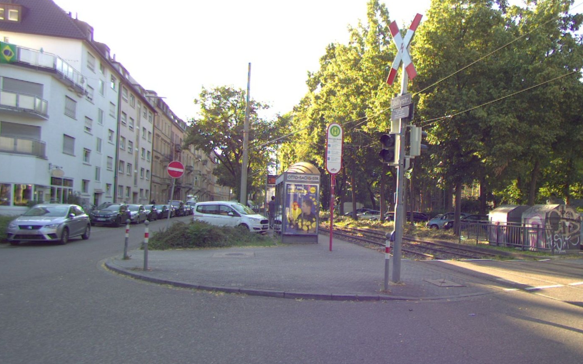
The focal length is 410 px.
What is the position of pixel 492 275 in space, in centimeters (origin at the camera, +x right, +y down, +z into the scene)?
(445, 200, 880)

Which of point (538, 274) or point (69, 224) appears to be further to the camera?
point (69, 224)

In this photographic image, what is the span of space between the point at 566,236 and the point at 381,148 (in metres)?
11.5

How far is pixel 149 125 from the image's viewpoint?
64.4 metres

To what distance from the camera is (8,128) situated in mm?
30631

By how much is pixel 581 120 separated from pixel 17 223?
25.5 metres

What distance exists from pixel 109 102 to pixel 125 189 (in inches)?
461

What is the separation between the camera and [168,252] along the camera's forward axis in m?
11.7

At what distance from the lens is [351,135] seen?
104 feet

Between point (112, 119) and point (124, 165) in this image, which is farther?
point (124, 165)

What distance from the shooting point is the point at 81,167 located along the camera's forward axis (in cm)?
3875

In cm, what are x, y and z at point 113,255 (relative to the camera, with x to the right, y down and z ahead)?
(-442, 178, 1063)

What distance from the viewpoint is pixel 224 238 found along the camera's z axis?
48.2 ft

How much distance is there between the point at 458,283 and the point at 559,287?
1998mm

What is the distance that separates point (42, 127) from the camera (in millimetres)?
31795

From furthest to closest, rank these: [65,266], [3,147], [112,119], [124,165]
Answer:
[124,165] → [112,119] → [3,147] → [65,266]

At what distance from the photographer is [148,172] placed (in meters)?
64.4

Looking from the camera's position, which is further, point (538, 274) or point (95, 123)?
point (95, 123)

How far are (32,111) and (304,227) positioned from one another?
24.8m

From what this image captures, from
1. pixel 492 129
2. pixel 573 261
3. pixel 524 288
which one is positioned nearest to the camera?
pixel 524 288

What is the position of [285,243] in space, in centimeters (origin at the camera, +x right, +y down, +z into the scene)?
(-18, 204, 1425)

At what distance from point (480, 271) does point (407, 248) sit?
5.79 meters

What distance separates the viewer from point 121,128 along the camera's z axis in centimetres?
5055
